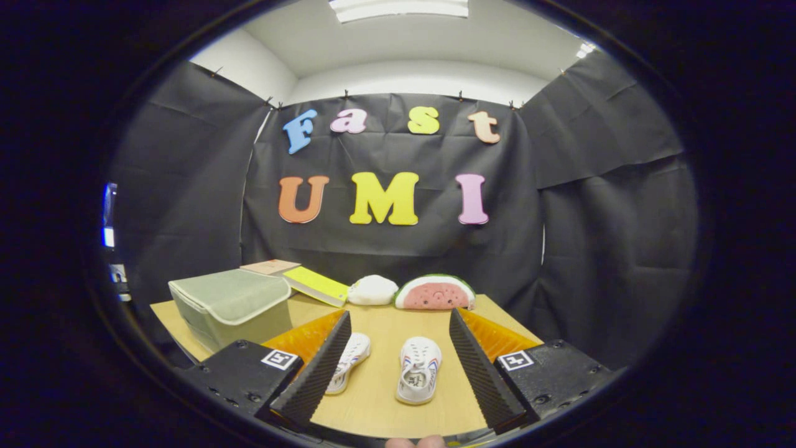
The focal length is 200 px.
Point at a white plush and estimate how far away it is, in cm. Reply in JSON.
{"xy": [372, 290], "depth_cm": 65.5}
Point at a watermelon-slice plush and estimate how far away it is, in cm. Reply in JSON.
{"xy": [435, 294], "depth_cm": 64.8}
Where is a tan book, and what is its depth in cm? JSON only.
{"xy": [270, 267], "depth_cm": 67.4}
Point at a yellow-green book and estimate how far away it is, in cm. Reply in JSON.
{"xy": [317, 285], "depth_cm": 66.2}
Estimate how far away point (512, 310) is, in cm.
94.5
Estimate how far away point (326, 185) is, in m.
0.999
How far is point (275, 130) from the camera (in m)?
1.041
